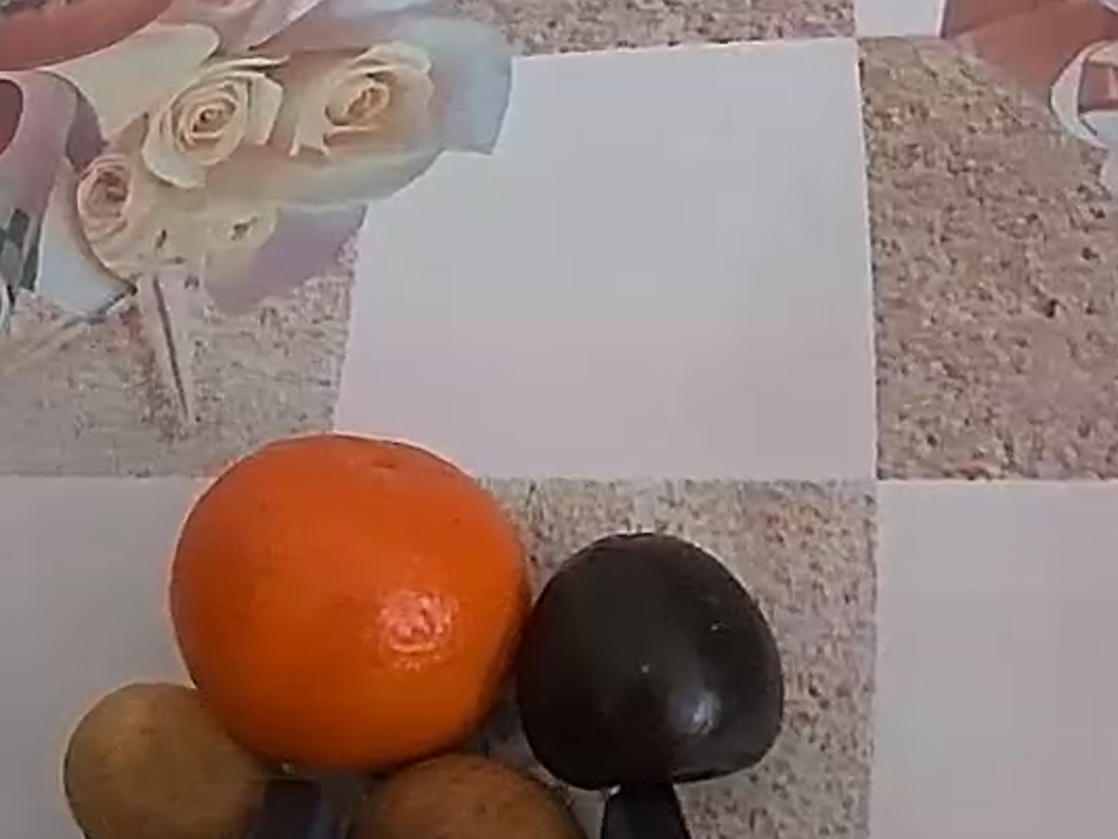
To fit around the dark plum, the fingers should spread 1.0 inches.
